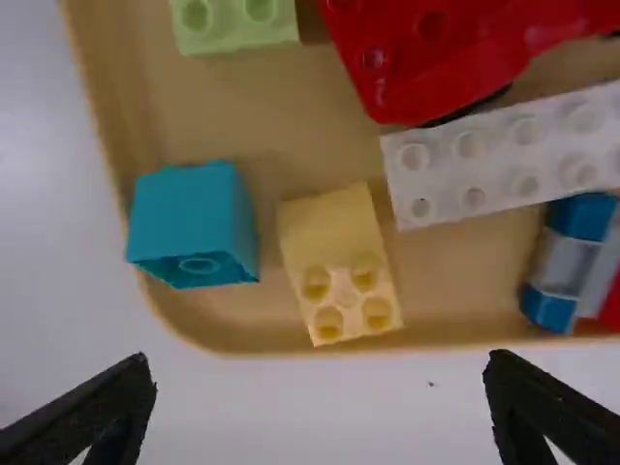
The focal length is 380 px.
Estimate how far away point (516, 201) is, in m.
0.114
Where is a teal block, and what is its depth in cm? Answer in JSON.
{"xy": [189, 216], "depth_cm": 11.5}
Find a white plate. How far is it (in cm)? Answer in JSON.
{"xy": [499, 156], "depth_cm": 10.9}
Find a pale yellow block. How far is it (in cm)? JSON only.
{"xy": [344, 263], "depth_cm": 12.0}
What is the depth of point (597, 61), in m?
0.106
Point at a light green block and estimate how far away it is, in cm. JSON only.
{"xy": [233, 19], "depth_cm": 9.5}
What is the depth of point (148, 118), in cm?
12.3
